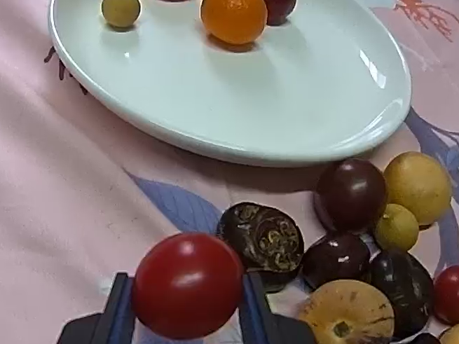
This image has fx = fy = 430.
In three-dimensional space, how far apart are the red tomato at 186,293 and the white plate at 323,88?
0.223 m
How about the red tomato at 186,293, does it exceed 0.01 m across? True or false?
true
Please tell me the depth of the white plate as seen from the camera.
0.287 m
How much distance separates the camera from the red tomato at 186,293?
0.108 m
